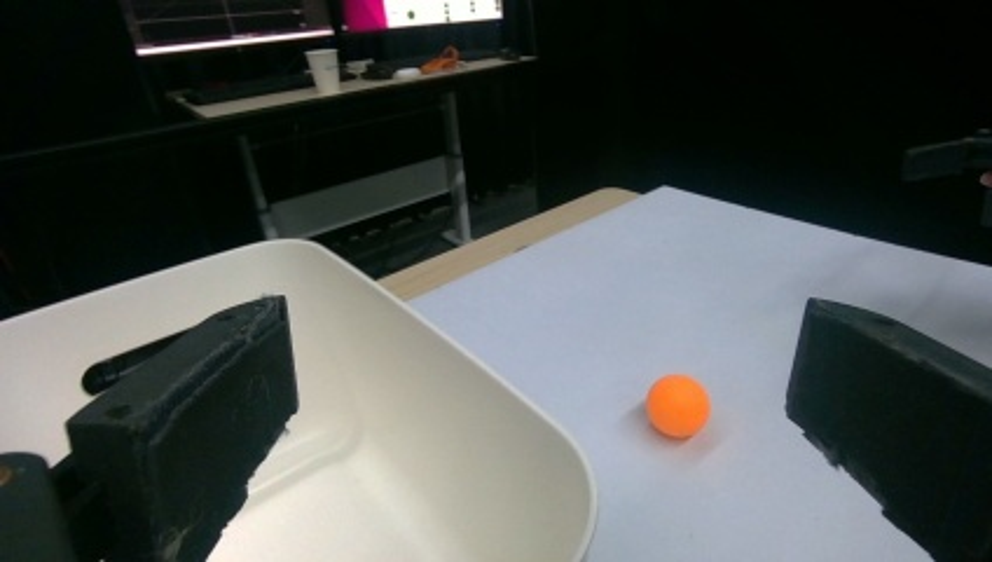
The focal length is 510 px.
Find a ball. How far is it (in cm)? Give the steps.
Pixel: (682, 406)
Edge pixels: (644, 408), (710, 408)
Span in the image = 710 - 644 = 66 px
Physical span ~ 4.1 cm
Depth = focal length * physical span / span in the image = 510 * 4.1 / 66 = 31.7 cm
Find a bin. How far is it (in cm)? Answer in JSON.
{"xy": [469, 410], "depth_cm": 20.8}
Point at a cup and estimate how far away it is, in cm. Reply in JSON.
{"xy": [326, 66], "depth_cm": 130.7}
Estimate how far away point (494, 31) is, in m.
2.08
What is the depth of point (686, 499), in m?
0.30
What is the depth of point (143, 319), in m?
0.28
